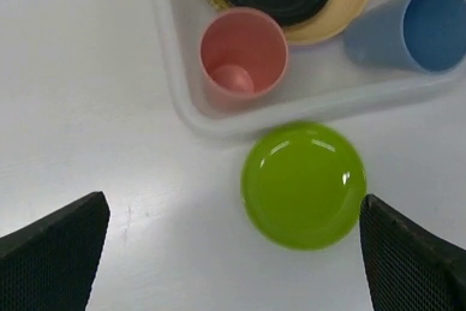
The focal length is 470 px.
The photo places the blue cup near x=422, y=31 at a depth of 50 centimetres.
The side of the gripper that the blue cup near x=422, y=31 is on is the right.
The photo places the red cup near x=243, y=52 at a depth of 52 centimetres.
